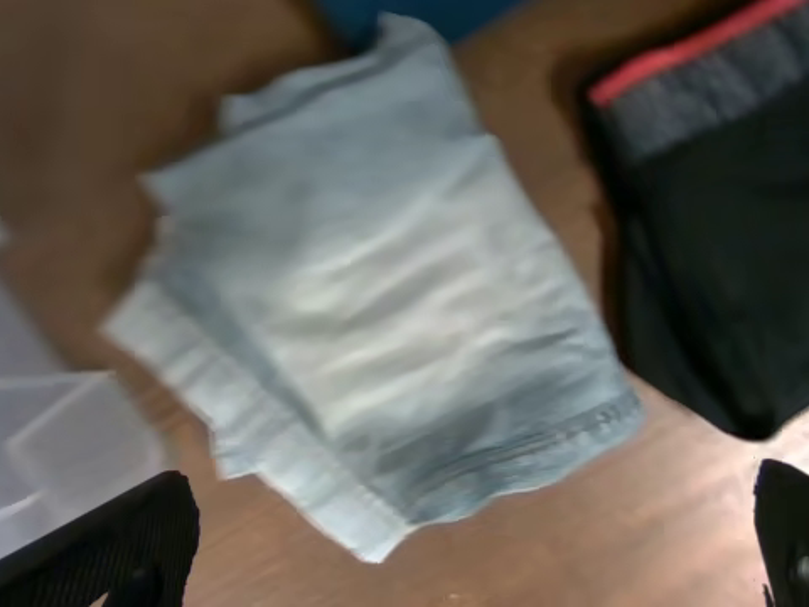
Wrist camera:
Relative move from jaws to the black shorts @ (796,186)? -> The black shorts @ (796,186) are 17.6 cm to the right, 0.9 cm up and 21.0 cm forward.
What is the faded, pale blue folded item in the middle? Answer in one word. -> Clothing
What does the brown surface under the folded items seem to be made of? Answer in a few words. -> Wood or wood-look material
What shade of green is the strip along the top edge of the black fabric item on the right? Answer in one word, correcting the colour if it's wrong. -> Red
